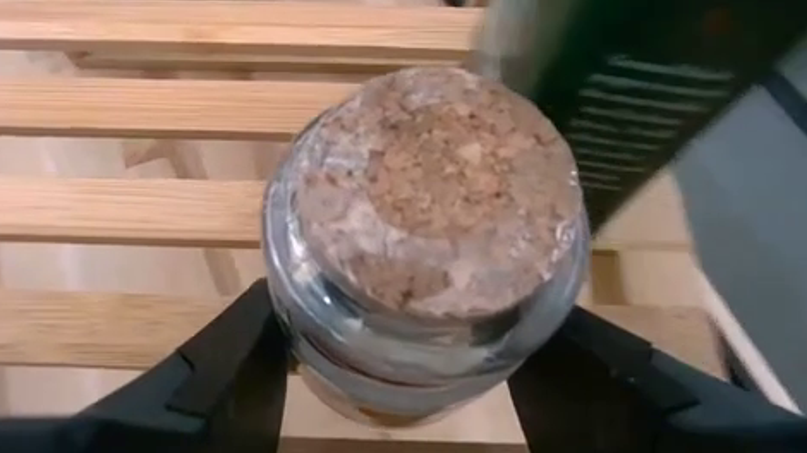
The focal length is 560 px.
Could you tell me whether the jar near (426, 229) would fit into a gap 1in wide? No
i need the depth for the jar near (426, 229)
Answer in inches. A rough figure will do. Just the number. 3
